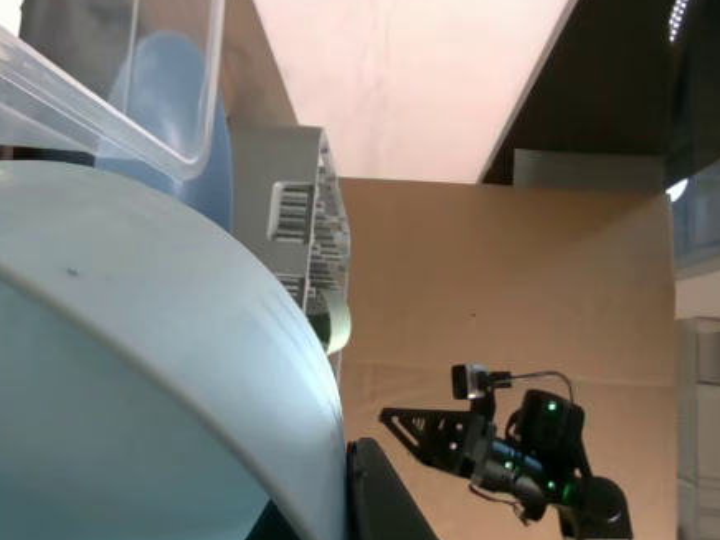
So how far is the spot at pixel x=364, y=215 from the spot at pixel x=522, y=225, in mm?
The spot at pixel x=364, y=215 and the spot at pixel x=522, y=225 sit about 334 millimetres from each other.
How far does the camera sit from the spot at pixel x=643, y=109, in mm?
The spot at pixel x=643, y=109 sits 935 millimetres from the camera.
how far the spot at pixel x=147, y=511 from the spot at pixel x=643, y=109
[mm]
The distance separating the spot at pixel x=147, y=511 and the spot at pixel x=643, y=109 is roughly 1020 millimetres.
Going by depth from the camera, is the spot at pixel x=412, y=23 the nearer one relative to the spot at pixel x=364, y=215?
Yes
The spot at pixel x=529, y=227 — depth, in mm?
The depth of the spot at pixel x=529, y=227 is 1141 millimetres.
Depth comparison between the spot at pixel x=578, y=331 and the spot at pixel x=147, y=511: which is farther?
Between the spot at pixel x=578, y=331 and the spot at pixel x=147, y=511, the greater distance from the camera belongs to the spot at pixel x=578, y=331.
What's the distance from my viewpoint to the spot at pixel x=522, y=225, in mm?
In camera coordinates, the spot at pixel x=522, y=225 has a depth of 1143 millimetres.
